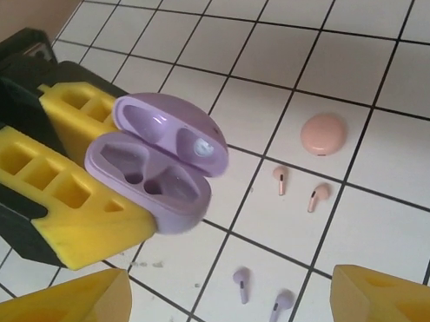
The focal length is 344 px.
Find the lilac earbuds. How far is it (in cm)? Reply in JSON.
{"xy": [243, 283], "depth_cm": 36.4}
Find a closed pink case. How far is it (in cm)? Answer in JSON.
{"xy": [323, 133], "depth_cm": 39.1}
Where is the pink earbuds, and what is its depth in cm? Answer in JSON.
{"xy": [280, 178], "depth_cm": 40.1}
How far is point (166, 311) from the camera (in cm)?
38.7
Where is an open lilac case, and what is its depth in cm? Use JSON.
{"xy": [153, 168], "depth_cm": 12.6}
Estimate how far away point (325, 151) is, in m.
0.389
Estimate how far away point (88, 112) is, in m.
0.138
